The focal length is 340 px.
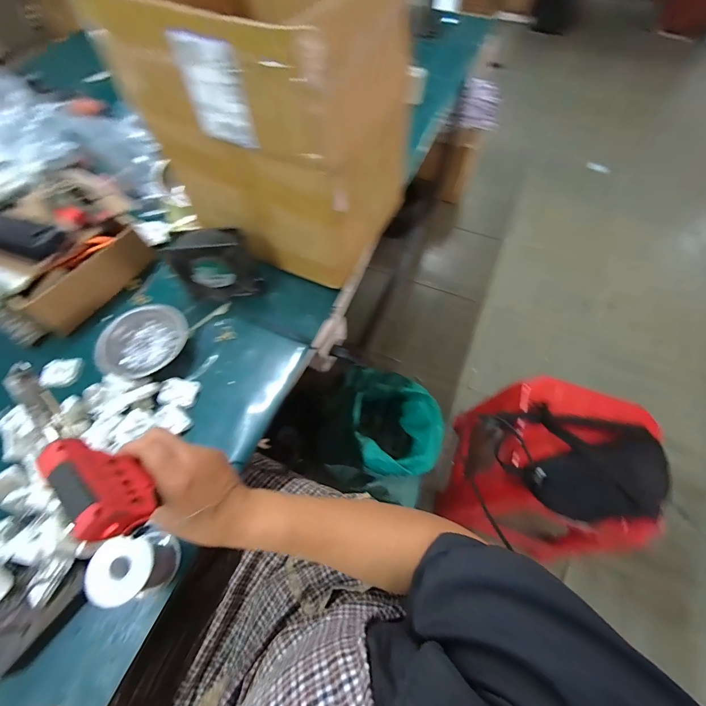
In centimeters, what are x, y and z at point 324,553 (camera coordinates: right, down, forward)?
(-2.7, 18.9, 32.0)

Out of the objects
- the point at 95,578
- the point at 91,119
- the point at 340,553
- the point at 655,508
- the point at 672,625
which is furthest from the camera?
the point at 672,625

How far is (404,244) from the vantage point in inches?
64.16

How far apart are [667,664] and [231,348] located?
1440 mm

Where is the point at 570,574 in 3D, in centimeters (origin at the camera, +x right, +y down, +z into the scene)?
(61.3, 62.6, 95.7)

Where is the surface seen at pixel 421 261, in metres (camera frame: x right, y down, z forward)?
(0.307, -0.409, 1.522)

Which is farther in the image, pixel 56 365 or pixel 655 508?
pixel 655 508

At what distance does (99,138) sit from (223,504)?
85.9 centimetres

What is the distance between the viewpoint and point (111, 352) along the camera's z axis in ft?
1.715

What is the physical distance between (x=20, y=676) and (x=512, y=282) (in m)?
1.621

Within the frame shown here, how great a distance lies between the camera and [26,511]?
16.58 inches

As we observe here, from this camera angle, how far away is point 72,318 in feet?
1.953

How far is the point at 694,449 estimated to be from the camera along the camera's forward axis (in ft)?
3.666

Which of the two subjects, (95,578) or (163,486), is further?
(95,578)

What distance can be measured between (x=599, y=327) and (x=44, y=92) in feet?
6.700

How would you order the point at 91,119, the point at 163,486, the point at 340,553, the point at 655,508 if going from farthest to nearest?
1. the point at 91,119
2. the point at 655,508
3. the point at 340,553
4. the point at 163,486

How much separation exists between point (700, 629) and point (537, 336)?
0.965 metres

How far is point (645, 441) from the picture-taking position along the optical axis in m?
0.643

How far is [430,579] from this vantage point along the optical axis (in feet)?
0.872

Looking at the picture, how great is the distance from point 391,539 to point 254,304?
42.9 cm

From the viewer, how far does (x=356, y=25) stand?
1.126 feet

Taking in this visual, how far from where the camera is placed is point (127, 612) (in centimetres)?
39.6

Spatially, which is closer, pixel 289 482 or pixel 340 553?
pixel 340 553
